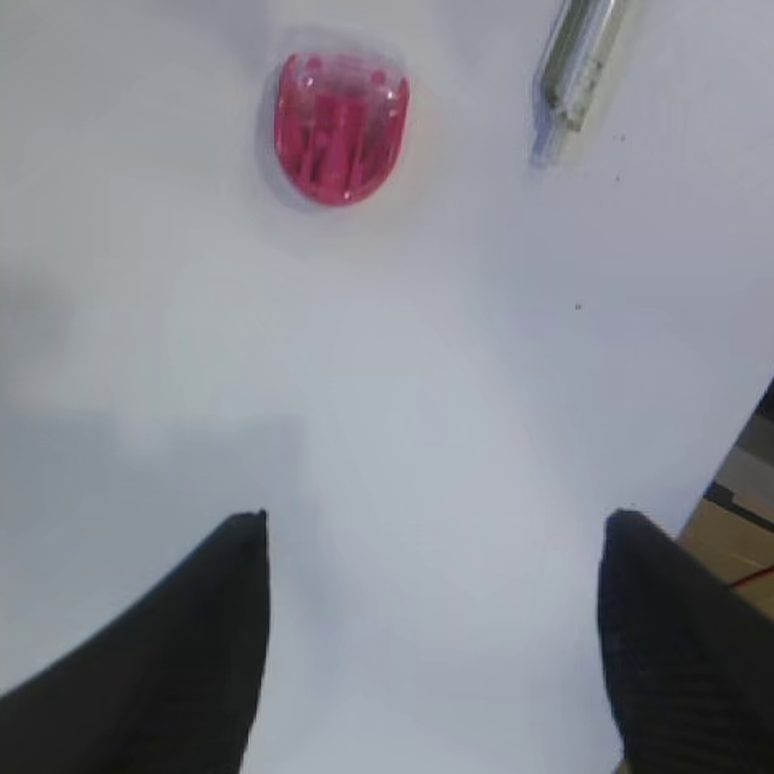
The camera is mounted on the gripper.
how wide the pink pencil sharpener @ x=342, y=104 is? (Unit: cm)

Close to 3.6 centimetres.

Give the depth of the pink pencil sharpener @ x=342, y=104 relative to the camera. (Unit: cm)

The camera is 22.4 centimetres from the pink pencil sharpener @ x=342, y=104.

